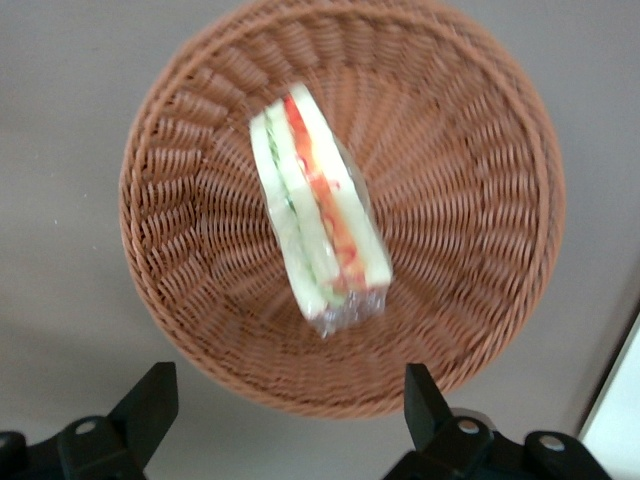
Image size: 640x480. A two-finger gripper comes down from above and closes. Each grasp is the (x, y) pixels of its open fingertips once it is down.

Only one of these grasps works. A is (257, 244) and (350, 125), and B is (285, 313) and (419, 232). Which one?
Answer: B

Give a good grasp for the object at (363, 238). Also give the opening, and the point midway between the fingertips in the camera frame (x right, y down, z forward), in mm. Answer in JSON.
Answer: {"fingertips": [[270, 257], [378, 193]], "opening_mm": 68, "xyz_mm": [0, -10, 208]}

